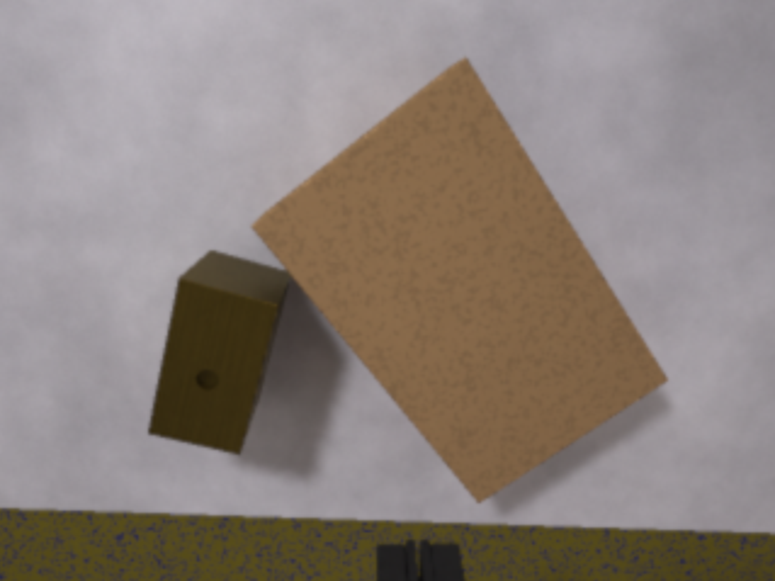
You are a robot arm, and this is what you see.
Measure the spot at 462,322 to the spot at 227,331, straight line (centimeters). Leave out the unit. 9.7
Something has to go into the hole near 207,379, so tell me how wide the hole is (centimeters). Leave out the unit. 0.9
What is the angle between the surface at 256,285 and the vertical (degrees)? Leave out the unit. 0
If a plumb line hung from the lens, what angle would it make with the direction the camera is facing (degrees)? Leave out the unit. 15
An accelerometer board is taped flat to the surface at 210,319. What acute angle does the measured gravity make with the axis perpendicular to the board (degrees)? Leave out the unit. 0
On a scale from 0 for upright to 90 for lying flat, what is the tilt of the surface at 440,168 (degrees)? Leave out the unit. 90
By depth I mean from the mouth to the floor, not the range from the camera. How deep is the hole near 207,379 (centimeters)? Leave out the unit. 0.5
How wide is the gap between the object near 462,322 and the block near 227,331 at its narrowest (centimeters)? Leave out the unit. 0.8
